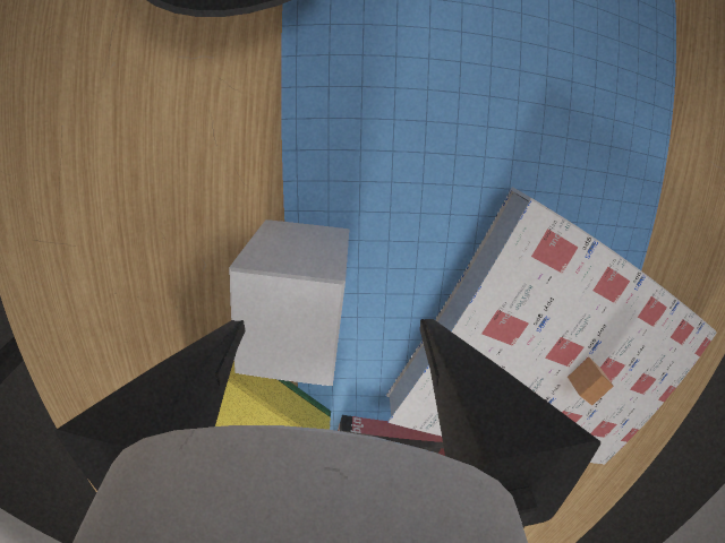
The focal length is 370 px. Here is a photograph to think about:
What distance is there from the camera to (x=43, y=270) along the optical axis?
21.2 centimetres

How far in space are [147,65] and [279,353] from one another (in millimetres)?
171

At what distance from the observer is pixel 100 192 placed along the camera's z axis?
0.190 m

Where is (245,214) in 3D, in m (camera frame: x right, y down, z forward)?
(-0.065, -0.032, 0.199)

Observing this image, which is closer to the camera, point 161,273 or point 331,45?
point 331,45

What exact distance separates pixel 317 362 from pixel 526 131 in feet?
0.520

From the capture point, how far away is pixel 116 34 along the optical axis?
0.150 metres

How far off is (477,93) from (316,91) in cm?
8.2

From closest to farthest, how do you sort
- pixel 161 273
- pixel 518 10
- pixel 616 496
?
pixel 518 10, pixel 161 273, pixel 616 496

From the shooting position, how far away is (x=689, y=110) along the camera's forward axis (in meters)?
0.166

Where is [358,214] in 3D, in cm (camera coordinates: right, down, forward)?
(-0.2, -3.1, 19.7)

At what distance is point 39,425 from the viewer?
1.535m

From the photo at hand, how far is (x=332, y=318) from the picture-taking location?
0.148 meters

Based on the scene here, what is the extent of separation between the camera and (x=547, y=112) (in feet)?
0.565

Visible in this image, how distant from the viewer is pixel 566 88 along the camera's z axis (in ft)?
0.544

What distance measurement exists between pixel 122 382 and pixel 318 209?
224 mm

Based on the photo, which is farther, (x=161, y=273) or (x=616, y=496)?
(x=616, y=496)
